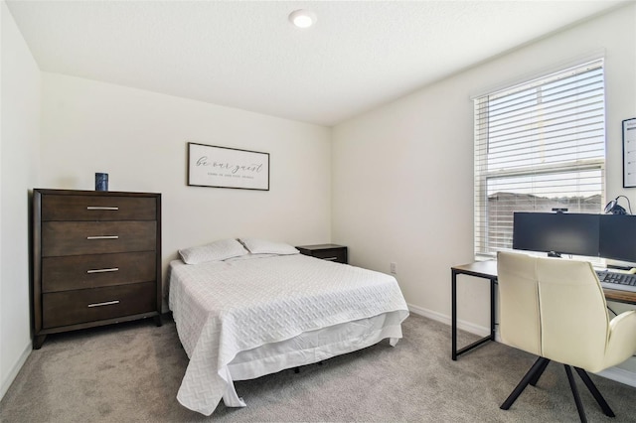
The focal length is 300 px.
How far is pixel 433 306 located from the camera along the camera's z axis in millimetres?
3008

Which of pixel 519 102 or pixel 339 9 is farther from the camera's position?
pixel 519 102

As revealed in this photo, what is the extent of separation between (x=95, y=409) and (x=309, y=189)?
3.20 m

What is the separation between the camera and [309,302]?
196 centimetres

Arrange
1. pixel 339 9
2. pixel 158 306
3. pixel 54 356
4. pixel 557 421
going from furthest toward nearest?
pixel 158 306 > pixel 54 356 > pixel 339 9 > pixel 557 421

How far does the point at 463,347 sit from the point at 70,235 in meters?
3.30

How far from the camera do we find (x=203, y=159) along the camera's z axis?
344 centimetres

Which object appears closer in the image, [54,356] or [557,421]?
[557,421]

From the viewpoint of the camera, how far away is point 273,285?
2.19 m

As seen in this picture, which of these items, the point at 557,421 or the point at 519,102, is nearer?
the point at 557,421

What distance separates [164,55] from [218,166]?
133 centimetres

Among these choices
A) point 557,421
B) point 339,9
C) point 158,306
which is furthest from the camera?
point 158,306

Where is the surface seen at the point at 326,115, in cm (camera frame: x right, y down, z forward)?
(11, -126, 396)

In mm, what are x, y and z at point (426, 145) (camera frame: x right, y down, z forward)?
(1098, -667, 3047)

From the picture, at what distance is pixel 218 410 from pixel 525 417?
1.62 metres

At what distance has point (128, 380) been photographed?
6.30 ft

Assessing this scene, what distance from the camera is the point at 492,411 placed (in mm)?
1627

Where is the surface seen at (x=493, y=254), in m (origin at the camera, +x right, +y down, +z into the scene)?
(1.48, 0.37, 2.55)

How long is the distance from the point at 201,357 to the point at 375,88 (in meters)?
2.79

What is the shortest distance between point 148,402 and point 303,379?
0.90m

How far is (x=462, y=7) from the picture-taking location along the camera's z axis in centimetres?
186

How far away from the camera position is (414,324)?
2.89 metres

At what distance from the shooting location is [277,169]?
4.02 meters
